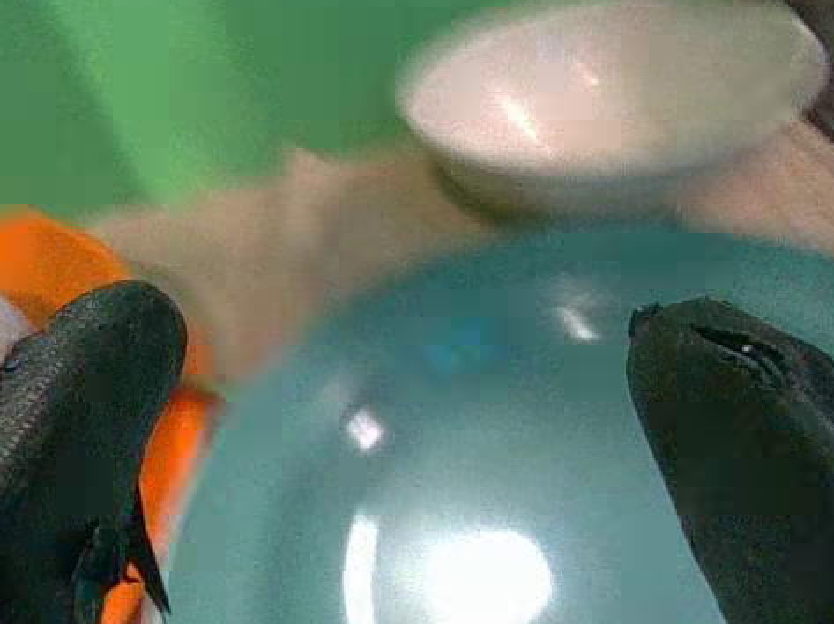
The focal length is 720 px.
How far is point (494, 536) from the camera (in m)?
0.191
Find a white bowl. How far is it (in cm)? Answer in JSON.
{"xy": [572, 106], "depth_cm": 33.1}
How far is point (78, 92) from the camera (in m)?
0.377
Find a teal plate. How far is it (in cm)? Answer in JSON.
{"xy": [431, 503], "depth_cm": 20.3}
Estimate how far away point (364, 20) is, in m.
0.352
